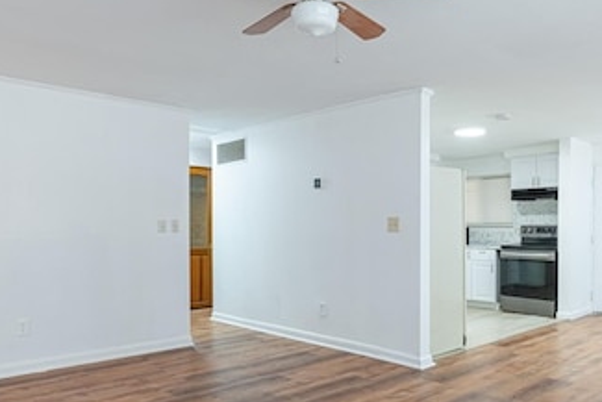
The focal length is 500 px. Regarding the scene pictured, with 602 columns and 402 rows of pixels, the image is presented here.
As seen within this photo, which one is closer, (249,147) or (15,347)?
(15,347)

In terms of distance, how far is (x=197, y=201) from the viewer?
7857mm

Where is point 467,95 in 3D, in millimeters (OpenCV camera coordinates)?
(1515, -932, 4412)

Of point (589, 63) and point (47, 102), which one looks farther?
point (47, 102)

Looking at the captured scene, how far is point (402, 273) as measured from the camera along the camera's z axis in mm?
4302

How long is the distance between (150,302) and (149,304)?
25 mm

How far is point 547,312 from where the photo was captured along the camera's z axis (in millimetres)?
6390

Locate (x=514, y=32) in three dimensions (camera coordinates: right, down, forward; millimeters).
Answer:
(1298, -1007, 2968)

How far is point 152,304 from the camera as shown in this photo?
16.4 feet

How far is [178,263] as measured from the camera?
520 centimetres

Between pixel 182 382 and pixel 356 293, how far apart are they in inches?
69.0

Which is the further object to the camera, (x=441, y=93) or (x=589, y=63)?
(x=441, y=93)

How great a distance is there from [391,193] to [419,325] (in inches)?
46.7

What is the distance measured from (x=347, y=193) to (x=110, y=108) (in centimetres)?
233

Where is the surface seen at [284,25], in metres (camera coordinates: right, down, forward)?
(-0.07, -1.00, 2.99)

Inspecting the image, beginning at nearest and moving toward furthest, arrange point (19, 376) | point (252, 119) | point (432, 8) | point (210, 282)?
point (432, 8), point (19, 376), point (252, 119), point (210, 282)

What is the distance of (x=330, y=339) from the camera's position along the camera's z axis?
495 cm

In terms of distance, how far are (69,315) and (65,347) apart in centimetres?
27

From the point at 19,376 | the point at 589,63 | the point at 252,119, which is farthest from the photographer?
the point at 252,119

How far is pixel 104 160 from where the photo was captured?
15.8ft

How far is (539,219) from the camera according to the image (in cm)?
701

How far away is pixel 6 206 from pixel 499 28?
156 inches

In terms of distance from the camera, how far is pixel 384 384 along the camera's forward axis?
147 inches
